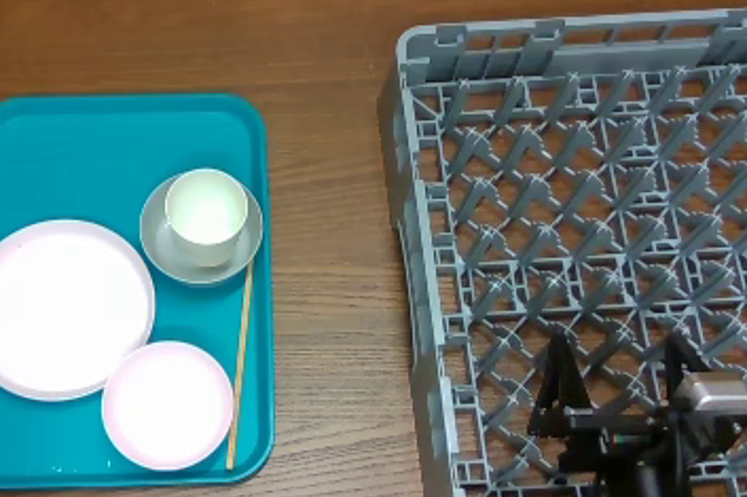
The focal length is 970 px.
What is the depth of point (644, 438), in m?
0.681
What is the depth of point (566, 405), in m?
0.686
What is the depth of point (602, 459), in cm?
70.2
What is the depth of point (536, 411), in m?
0.739
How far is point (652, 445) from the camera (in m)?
0.682
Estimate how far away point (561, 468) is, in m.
0.726
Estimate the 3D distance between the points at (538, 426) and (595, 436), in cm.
5.0
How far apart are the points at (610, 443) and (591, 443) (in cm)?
1.3
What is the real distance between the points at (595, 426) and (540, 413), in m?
0.059
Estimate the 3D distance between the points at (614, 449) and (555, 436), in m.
0.048
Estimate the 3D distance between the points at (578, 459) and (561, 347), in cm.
8.4
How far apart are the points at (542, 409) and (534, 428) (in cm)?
1.8
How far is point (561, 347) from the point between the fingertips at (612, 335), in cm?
5.4
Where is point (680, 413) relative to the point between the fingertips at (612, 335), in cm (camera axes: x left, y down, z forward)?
-5.1, 6.0, -0.4
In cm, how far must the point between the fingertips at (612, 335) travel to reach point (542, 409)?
8.2
